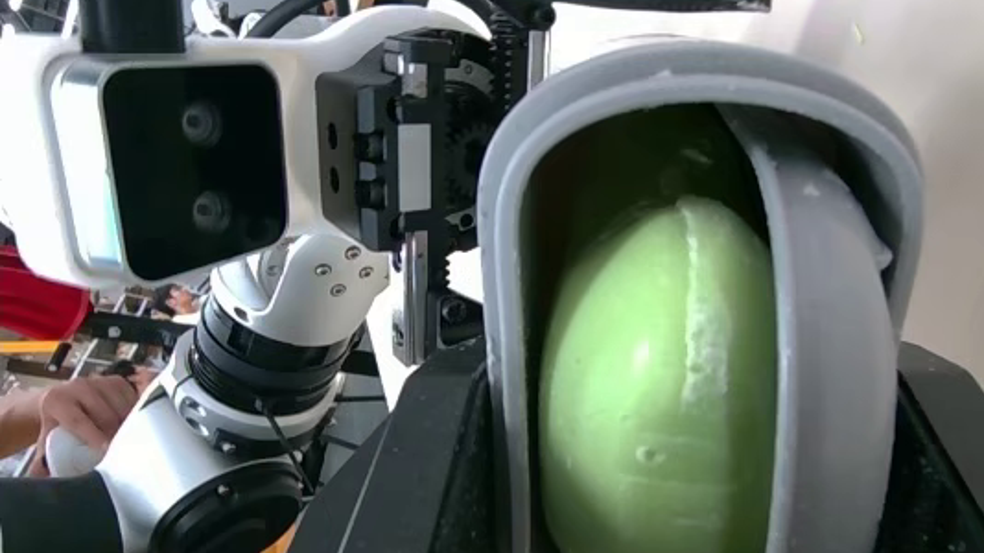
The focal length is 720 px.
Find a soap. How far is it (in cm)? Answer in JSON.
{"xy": [656, 356], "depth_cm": 5.8}
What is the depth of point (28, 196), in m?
0.126
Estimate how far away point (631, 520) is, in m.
0.061
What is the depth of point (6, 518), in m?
0.269
